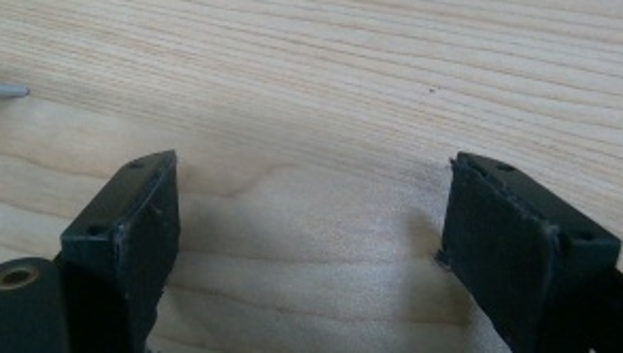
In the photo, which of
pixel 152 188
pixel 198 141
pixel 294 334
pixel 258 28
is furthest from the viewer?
pixel 258 28

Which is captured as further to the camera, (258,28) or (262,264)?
(258,28)

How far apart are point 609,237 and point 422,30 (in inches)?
3.66

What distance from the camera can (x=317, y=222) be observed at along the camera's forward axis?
0.11 metres

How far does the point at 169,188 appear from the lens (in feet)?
0.28

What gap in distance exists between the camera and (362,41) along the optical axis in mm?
139

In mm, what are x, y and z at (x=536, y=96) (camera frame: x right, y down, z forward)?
(62, -22, 133)

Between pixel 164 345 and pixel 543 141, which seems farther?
pixel 543 141

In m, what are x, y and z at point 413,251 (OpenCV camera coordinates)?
(0.023, 0.017, 0.109)

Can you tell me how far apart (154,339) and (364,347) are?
0.04m

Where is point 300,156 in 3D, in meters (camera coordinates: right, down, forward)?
(-0.003, -0.005, 0.119)

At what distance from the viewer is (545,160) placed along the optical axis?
0.404ft

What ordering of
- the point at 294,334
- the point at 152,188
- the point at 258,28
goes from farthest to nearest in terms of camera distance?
the point at 258,28
the point at 294,334
the point at 152,188

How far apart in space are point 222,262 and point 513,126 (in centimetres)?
8.4

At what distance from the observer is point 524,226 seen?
2.84 inches

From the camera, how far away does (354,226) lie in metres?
0.11

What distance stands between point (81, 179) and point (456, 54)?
0.11 m

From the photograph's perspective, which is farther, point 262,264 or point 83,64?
point 83,64

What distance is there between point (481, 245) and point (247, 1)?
0.10m

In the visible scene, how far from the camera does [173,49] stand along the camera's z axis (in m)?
0.13

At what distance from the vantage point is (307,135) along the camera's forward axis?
122mm

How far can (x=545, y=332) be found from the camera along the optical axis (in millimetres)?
70

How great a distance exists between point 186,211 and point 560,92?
0.351ft
